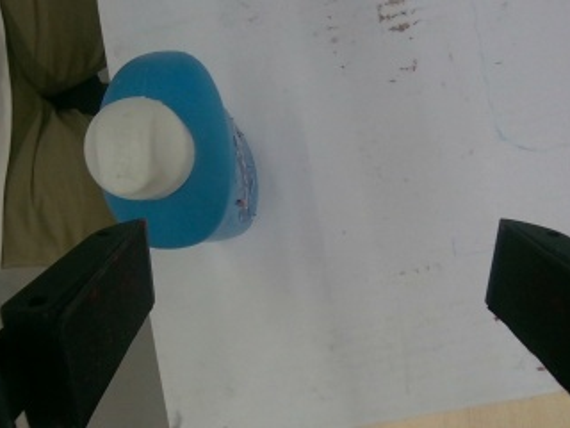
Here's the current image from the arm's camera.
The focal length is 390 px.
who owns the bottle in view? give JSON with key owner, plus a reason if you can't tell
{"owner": null, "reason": "can't tell the owner from the photo"}

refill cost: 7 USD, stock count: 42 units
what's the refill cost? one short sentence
The refill cost is 7 USD.

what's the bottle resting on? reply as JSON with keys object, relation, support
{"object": "bottle", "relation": "on", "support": "white surface"}

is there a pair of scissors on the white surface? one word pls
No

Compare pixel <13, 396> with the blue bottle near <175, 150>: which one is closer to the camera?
pixel <13, 396>

